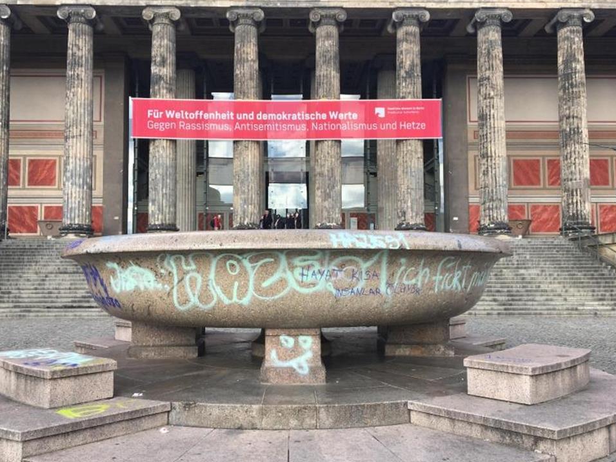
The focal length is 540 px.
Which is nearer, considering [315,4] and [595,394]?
[595,394]

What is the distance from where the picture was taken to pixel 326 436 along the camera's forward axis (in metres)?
3.62

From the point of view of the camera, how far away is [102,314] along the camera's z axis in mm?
15298

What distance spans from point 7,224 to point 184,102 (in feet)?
34.0

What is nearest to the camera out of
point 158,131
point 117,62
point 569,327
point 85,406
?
point 85,406

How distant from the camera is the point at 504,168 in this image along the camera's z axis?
2341cm

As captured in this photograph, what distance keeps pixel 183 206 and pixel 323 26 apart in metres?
11.3

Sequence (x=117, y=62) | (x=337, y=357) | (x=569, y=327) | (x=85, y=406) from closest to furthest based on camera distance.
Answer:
(x=85, y=406) → (x=337, y=357) → (x=569, y=327) → (x=117, y=62)

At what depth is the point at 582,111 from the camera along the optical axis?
23595mm

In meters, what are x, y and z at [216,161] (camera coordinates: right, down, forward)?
(-5.24, -3.96, 30.59)

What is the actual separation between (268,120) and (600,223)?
18396 mm

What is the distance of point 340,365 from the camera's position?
538cm

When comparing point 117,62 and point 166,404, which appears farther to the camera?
point 117,62

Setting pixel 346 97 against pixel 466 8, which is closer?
pixel 466 8

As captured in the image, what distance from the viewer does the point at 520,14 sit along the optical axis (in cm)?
2420

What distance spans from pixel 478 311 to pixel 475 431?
12.5 metres

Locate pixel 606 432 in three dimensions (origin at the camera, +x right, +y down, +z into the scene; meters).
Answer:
(2.00, 1.35, 3.65)

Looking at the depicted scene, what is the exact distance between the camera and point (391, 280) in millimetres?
4263

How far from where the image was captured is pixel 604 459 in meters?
3.55

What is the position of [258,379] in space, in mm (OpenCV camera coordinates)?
(-431, 1288, 4640)

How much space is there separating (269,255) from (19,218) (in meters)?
27.2

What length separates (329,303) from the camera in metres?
4.16

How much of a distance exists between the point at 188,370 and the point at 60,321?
10.1 meters
